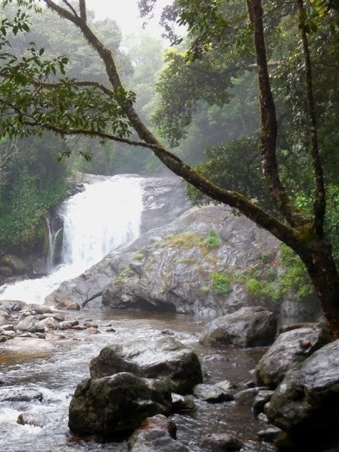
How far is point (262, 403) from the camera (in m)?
6.719
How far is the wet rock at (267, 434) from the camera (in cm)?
560.2
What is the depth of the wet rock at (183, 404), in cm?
695.7
